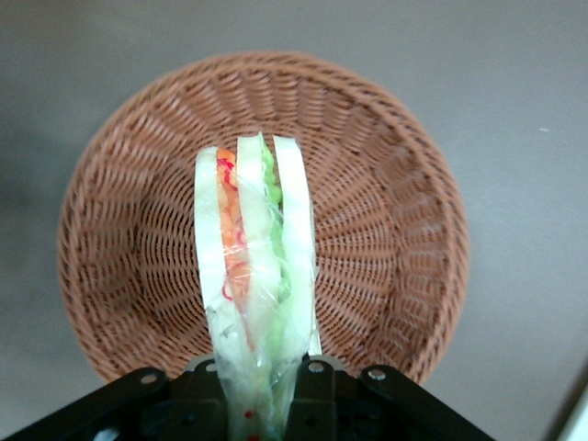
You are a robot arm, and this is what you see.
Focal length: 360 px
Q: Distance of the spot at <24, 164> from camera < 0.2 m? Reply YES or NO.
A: NO
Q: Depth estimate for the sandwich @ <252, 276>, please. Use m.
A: 0.119 m
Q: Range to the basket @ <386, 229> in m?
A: 0.291 m
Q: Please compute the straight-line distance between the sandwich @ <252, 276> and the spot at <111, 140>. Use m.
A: 0.183 m
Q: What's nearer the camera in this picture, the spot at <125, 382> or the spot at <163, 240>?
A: the spot at <125, 382>
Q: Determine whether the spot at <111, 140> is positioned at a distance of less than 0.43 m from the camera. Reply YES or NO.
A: YES
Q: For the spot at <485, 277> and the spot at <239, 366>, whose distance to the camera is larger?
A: the spot at <485, 277>
